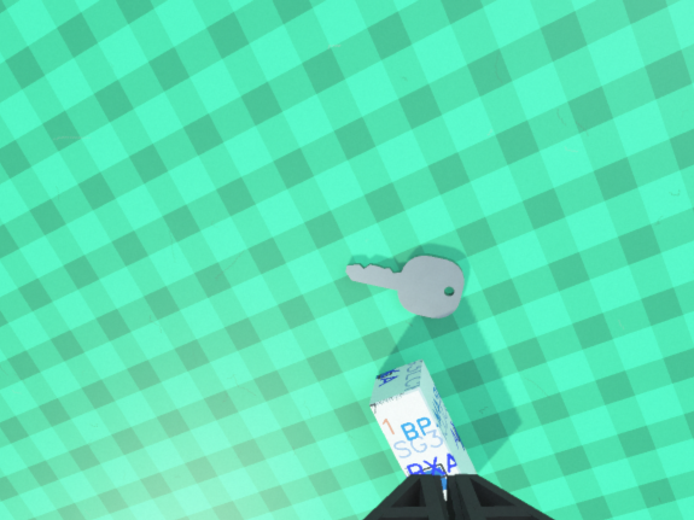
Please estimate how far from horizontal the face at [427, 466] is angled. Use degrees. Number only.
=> 0
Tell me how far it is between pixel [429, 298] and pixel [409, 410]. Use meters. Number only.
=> 0.044
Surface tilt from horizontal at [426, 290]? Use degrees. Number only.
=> 0
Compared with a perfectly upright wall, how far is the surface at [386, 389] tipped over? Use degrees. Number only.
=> 0
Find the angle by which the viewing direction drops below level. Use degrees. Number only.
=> 72
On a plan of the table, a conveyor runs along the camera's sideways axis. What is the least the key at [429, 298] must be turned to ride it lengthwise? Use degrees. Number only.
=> 10
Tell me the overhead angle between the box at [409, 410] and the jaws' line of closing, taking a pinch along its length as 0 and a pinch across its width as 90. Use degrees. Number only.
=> 65
